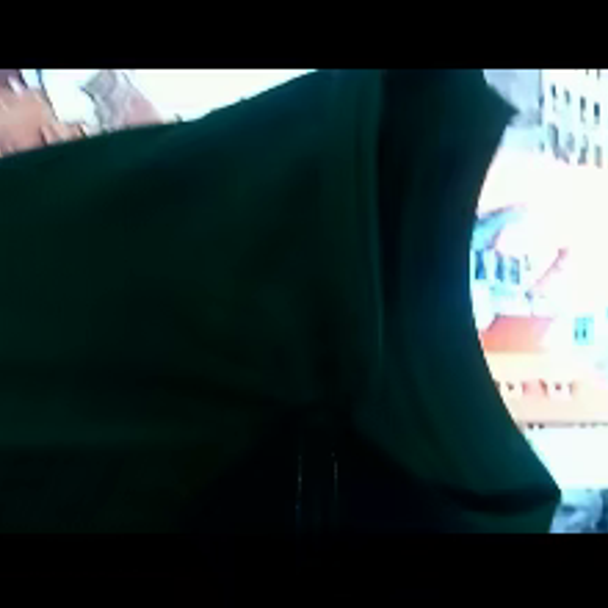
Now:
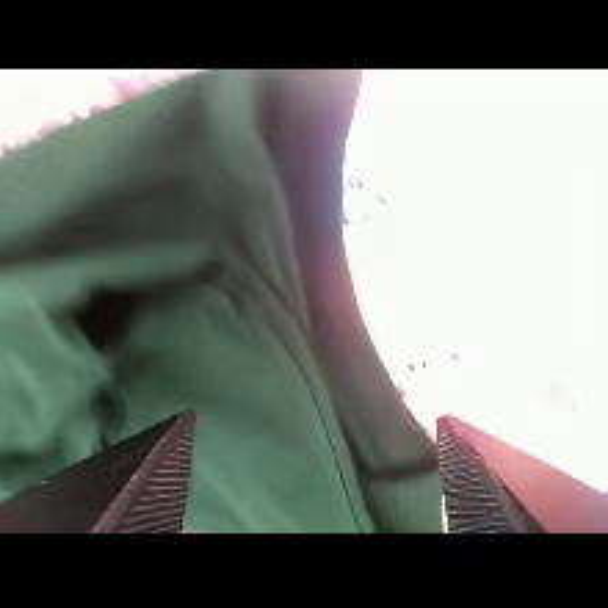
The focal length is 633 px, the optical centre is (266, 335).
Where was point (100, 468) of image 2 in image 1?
on the gripper
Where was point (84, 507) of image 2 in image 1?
on the gripper
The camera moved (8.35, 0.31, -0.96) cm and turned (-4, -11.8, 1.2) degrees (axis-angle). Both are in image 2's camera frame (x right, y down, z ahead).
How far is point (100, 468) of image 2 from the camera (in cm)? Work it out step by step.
In image 1: it moves with the camera, so can't triangulate
Estimated depth ≈ 12.4 cm
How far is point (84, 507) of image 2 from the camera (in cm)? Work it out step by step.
In image 1: it moves with the camera, so can't triangulate
Estimated depth ≈ 10.7 cm
